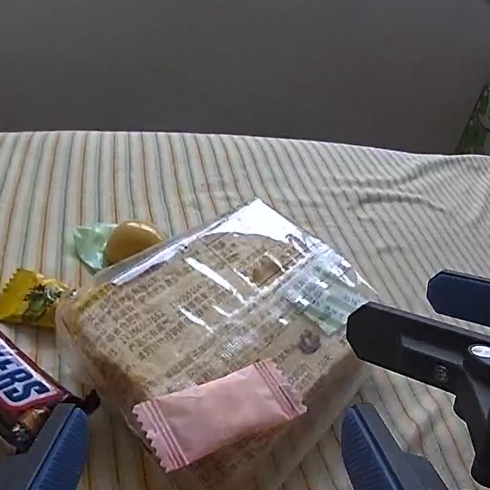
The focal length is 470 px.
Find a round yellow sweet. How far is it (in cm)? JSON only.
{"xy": [132, 237], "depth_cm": 21.3}
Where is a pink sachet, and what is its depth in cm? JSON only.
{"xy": [187, 423], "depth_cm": 12.7}
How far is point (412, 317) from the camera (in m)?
0.130
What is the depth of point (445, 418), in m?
0.188
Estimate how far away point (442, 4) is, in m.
0.658
